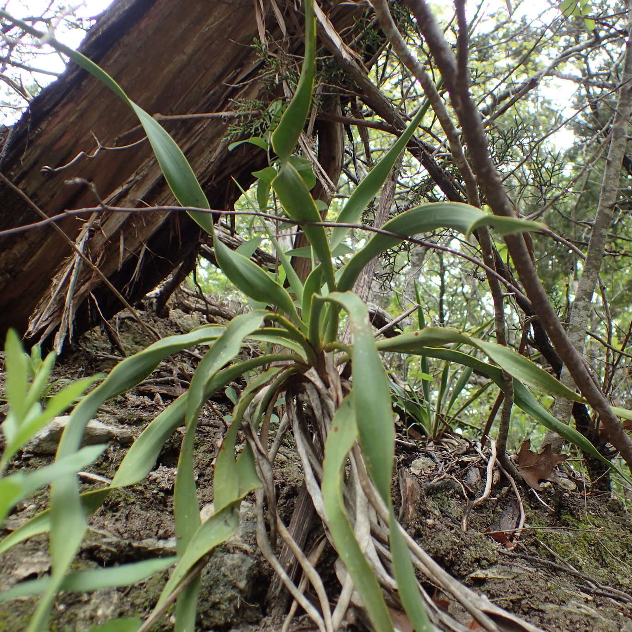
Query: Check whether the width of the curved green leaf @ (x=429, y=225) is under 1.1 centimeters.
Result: No
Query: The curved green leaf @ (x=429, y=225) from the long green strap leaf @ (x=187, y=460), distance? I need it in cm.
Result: The distance is about 26.8 centimeters.
